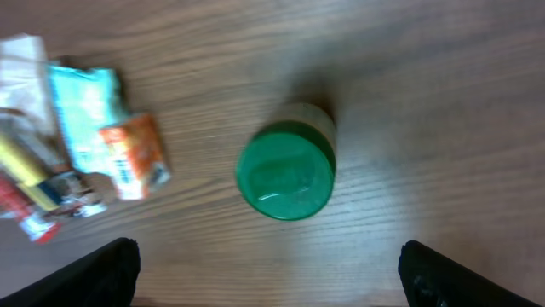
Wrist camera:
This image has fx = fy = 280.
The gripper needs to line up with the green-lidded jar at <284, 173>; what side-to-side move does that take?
9 mm right

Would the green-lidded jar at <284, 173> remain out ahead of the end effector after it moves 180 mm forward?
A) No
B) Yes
A

